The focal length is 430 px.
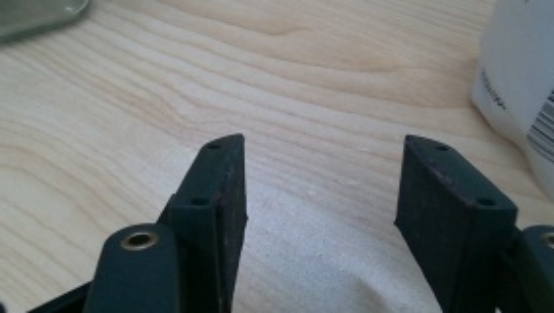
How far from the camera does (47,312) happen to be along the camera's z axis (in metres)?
0.065

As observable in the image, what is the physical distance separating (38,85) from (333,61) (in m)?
0.123

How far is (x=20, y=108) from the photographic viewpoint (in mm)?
168

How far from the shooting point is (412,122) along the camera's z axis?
0.161 metres

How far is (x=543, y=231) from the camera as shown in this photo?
0.223 feet

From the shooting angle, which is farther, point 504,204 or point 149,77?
point 149,77

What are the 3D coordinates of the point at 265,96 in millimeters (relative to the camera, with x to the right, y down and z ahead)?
(-5, -24, 170)

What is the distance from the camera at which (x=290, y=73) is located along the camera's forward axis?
0.588ft

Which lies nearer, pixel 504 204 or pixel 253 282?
pixel 504 204

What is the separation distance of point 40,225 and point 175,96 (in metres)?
0.067

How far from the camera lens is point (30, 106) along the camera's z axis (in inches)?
6.66

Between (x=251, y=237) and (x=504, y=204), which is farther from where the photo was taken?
(x=251, y=237)

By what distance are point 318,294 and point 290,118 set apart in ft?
0.226

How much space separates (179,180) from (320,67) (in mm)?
78

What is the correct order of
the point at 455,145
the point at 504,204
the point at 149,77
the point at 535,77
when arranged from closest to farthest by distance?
1. the point at 504,204
2. the point at 535,77
3. the point at 455,145
4. the point at 149,77

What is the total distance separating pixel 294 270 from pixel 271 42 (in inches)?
4.31

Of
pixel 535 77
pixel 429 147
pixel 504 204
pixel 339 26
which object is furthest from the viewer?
pixel 339 26

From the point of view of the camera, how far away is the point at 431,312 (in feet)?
0.381

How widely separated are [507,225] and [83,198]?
125 millimetres

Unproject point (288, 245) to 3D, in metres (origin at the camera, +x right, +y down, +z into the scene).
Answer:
(0.004, 0.027, 0.130)

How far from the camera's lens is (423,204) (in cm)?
9.0

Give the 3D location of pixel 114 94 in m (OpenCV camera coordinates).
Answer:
(-0.065, -0.025, 0.173)

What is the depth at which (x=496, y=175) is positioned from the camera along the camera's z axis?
145 mm
